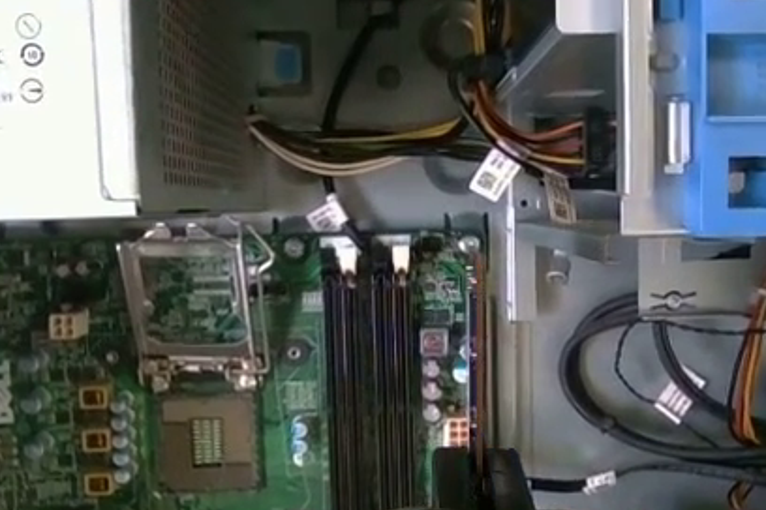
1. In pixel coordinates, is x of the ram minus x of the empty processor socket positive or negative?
positive
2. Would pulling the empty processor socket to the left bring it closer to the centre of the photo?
no
